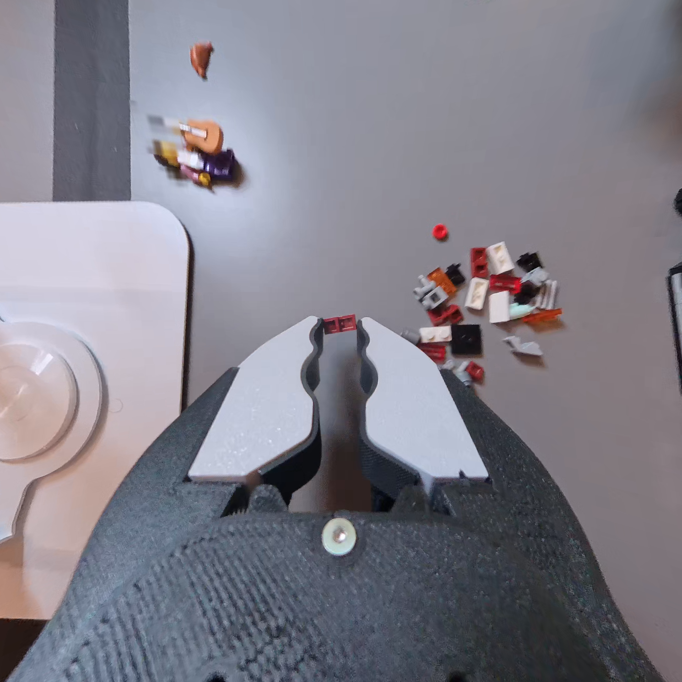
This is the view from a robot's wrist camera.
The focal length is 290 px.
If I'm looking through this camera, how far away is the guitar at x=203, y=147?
roughly 15cm
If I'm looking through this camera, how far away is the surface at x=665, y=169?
roughly 16cm
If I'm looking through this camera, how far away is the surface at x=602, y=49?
roughly 17cm
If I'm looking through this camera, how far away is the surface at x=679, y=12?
roughly 17cm
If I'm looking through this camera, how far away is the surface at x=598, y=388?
roughly 16cm
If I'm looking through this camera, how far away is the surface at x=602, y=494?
roughly 15cm
